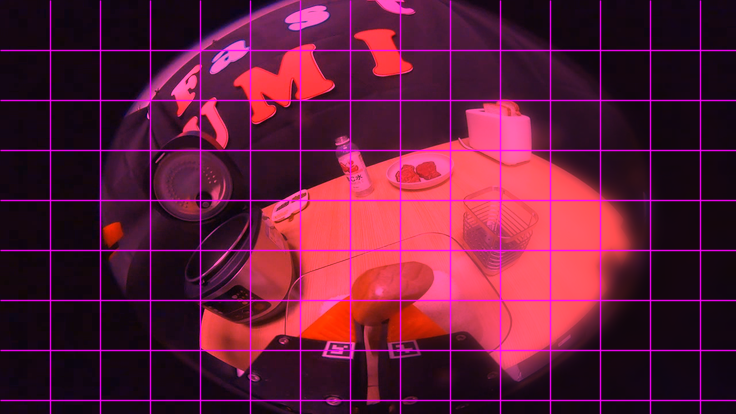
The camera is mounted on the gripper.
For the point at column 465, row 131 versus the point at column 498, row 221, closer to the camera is the point at column 498, row 221.
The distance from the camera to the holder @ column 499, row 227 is 0.26 metres.
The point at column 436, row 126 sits 0.65 metres from the camera.
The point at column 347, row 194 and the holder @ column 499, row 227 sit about 0.45 metres from each other.
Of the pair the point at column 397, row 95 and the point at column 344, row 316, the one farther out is the point at column 397, row 95.
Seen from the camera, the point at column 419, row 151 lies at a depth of 0.70 metres.
